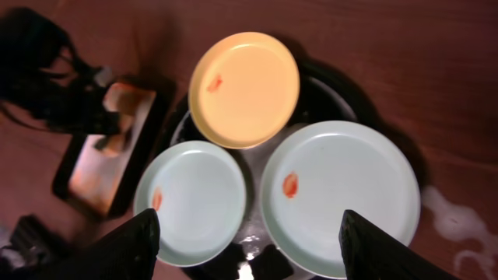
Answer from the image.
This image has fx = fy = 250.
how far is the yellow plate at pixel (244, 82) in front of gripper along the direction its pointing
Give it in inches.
13.3
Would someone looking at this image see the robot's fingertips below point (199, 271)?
no
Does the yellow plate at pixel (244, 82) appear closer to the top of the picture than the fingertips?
yes
